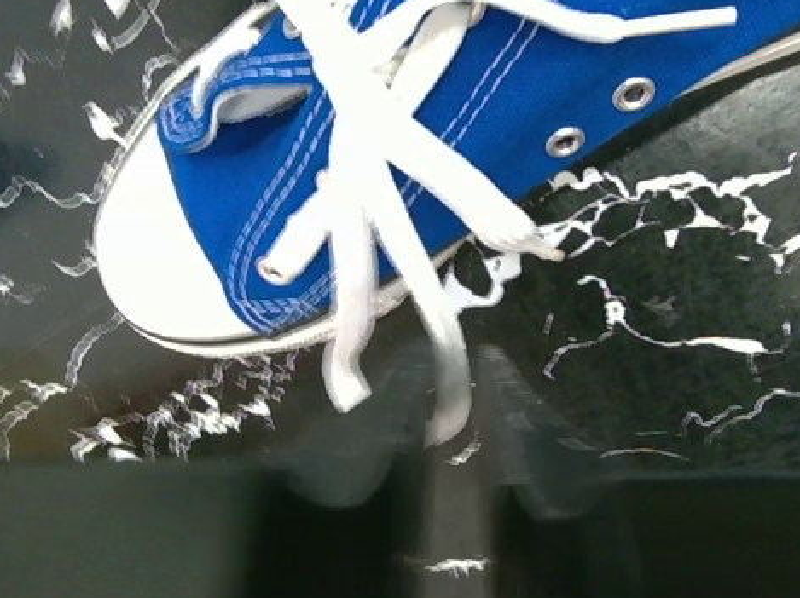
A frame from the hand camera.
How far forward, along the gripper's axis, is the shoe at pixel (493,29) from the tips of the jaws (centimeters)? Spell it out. Three centimetres
